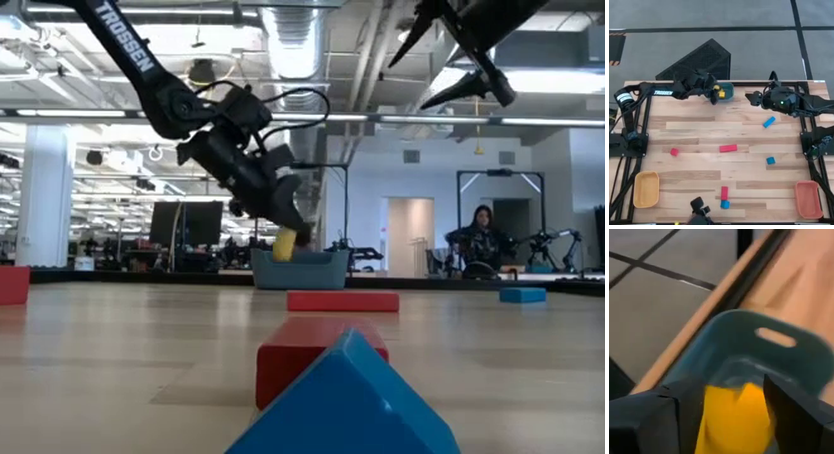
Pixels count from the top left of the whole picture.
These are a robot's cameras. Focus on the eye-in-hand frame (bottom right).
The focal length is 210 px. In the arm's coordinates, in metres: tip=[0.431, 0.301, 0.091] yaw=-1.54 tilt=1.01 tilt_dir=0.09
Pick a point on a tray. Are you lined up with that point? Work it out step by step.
Tray: at (764, 352)
Spot straight below the gripper: (736, 433)
Offset right in the image: about 0.030 m
Offset up in the image: about 0.066 m
Image right, in the arm's axes = (cos(yaw), sin(yaw)) = (cos(-1.54), sin(-1.54)) = (0.031, -1.000)
Image up, in the arm's axes = (-sin(yaw), cos(yaw)) = (1.000, 0.031)
Move = offset right * image right + offset up * image up = 0.030 * (0.031, -1.000) + 0.066 * (1.000, 0.031) = (0.067, -0.028) m
Goal = tip + move = (0.431, 0.301) + (0.067, -0.028) = (0.498, 0.273) m
Length of the move = sqrt(0.067^2 + (-0.028)^2) = 0.073 m
Lined up (within 0.02 m)? 0.073 >= 0.02, so no
